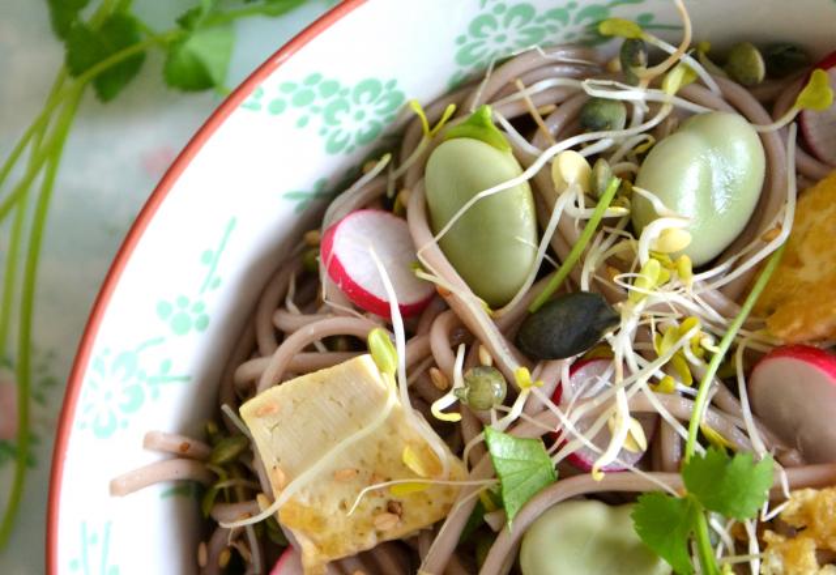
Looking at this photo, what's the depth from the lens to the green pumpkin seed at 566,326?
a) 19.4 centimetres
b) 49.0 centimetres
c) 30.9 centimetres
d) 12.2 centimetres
a
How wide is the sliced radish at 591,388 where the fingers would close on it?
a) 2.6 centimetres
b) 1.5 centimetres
b
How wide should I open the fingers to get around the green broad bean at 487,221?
1.4 centimetres
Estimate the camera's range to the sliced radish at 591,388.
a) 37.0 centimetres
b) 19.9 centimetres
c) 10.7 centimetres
b
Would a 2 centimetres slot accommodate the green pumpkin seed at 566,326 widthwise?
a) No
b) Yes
b
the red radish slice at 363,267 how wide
1.7 centimetres
